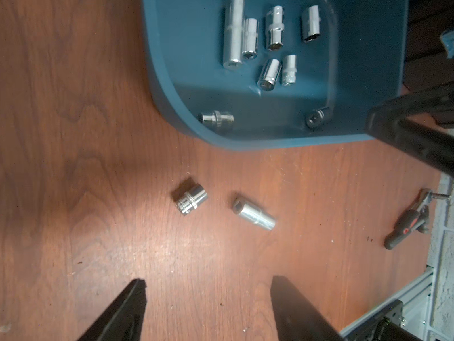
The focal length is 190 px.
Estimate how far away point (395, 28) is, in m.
0.19
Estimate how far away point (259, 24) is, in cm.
18.2
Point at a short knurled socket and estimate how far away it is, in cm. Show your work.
Position in the image: (189, 198)
Opposite edges: (179, 210), (203, 189)
Apparent size = sqrt((203 - 179)^2 + (210 - 189)^2) = 32 px
Real size: about 2.6 cm
Distance from the camera = focal length * real size / apparent size = 190 * 2.6 / 32 = 15.4 cm
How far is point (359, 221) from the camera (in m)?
0.31
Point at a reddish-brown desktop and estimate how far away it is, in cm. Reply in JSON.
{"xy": [30, 147], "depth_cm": 11.9}
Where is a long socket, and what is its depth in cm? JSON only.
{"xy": [254, 213], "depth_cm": 18.7}
